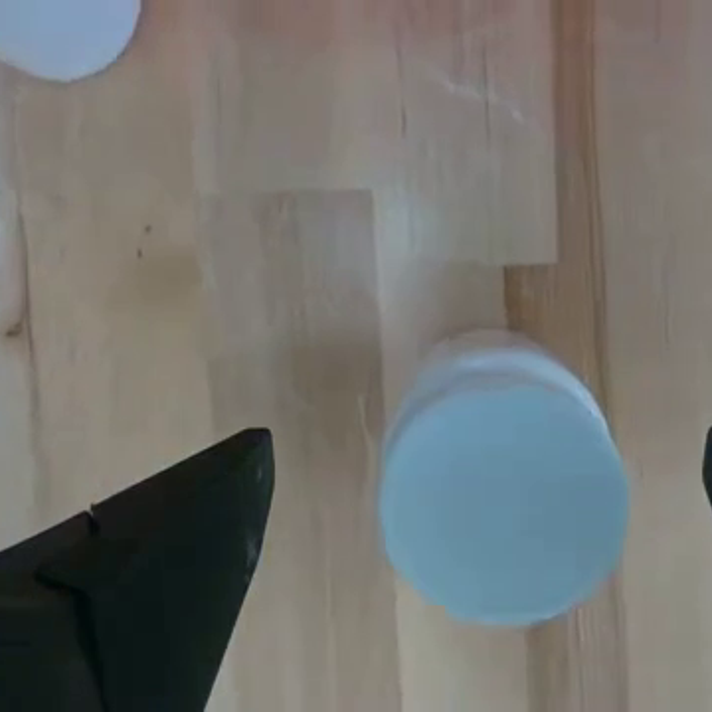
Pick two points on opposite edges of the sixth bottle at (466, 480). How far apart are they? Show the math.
Physical size ≈ 3.5 cm
Opposite edges: (380, 480), (625, 480)
Size in the image = 625 - 380 = 245 px
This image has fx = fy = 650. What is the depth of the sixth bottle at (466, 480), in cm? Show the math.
Distance from the camera = focal length × physical size / size in the image = 650 × 3.5 / 245 = 9.3 cm
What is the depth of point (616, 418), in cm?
16.0
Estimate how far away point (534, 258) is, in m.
0.156
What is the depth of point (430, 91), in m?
0.153
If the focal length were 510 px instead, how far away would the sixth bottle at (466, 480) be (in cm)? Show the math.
Distance from the camera = focal length × physical size / size in the image = 510 × 3.5 / 245 = 7.3 cm
